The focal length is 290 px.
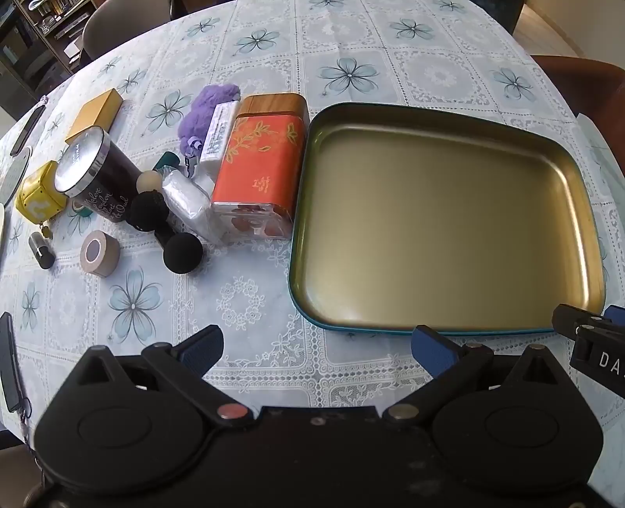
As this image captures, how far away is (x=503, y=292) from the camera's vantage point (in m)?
0.22

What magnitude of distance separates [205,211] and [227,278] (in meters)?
0.07

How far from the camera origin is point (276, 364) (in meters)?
0.23

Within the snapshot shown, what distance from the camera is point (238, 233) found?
25.5cm

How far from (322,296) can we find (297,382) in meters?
0.08

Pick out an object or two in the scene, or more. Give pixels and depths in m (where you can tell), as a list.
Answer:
- yellow cube (40, 198)
- dark cup (97, 172): 0.212 m
- orange tin (259, 167): 0.211 m
- silver pouch (187, 199): 0.215 m
- purple fluffy toy (204, 113): 0.269 m
- tablecloth (250, 297): 0.249 m

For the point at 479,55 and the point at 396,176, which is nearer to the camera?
the point at 396,176

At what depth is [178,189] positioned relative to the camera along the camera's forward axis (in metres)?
0.22

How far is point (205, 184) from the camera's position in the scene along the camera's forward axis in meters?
0.29

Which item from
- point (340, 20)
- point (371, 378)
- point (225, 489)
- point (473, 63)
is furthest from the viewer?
point (340, 20)

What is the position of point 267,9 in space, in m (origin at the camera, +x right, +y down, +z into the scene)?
(-0.099, -0.477, 0.401)

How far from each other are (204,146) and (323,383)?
23.2 centimetres

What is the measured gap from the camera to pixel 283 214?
212 millimetres

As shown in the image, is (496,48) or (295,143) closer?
(295,143)

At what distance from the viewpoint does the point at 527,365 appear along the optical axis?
0.07 metres

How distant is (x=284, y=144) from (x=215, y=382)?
209 millimetres

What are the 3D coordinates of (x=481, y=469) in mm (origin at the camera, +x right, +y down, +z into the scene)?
(30, 40, 37)

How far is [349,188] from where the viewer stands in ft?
0.87
